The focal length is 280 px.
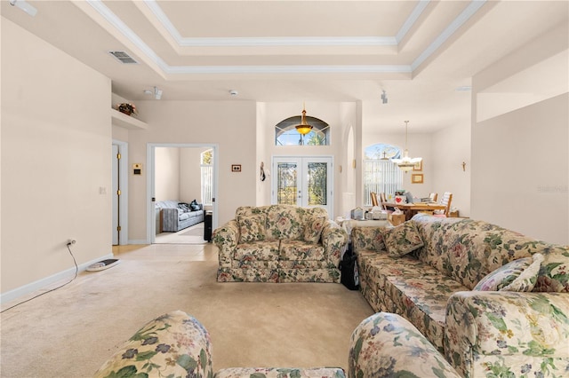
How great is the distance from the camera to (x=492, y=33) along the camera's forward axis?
306 centimetres

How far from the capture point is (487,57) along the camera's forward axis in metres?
3.64

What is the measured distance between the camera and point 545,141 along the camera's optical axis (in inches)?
121

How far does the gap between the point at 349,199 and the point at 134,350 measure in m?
6.31

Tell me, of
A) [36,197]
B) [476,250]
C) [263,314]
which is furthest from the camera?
[36,197]

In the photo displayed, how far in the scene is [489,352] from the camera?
1.26 meters

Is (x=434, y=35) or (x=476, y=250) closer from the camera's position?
(x=476, y=250)

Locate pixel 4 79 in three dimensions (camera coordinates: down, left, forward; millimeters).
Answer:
(-1111, 2829, 2859)

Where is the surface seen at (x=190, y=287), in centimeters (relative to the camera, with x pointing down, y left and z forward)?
(114, 109, 328)

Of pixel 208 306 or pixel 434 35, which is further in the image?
pixel 434 35

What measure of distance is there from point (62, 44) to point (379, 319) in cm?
440

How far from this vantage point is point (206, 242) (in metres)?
5.84

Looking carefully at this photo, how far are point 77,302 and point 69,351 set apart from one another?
1023mm

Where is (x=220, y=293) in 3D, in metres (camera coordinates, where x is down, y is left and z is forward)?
(1.14, 0.70, 3.08)

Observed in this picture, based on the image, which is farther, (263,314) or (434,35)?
(434,35)

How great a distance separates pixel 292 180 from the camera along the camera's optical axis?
341 inches

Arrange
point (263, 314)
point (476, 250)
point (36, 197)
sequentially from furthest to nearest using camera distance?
point (36, 197)
point (263, 314)
point (476, 250)

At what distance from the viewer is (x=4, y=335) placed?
2.21 meters

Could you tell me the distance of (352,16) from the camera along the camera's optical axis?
3.35m

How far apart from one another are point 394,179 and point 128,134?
26.3 ft

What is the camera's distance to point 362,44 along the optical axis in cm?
392

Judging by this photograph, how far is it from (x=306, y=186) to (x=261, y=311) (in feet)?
20.3

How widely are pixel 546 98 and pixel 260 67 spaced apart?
3.61 meters
